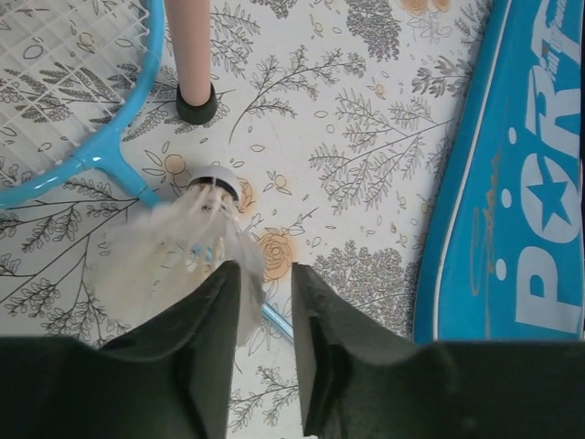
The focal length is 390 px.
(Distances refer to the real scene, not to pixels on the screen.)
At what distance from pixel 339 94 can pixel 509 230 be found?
219mm

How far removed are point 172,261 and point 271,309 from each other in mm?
75

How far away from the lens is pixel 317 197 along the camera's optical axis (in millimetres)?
247

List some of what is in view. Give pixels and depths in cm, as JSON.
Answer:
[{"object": "shuttlecock", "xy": [187, 238], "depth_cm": 16.3}, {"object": "table cover", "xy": [338, 137], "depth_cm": 26.2}]

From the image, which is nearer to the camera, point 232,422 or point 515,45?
point 232,422

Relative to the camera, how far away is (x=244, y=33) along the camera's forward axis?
223mm

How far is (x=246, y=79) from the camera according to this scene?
0.728 feet

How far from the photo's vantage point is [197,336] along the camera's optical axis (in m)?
0.079

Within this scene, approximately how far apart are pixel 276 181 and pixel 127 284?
0.335 ft

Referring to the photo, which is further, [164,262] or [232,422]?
[232,422]

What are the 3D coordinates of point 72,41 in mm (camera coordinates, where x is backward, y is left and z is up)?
(-168, 98, 79)

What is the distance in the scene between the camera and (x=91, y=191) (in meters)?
0.169

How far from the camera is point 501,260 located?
35.7 cm

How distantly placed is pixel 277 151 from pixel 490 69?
0.778 feet

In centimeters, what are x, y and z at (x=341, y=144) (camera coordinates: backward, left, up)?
(-26.3, -3.2, 4.9)

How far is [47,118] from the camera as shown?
161 millimetres

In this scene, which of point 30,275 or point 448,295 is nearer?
point 30,275

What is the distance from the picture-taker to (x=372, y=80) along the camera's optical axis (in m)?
0.286
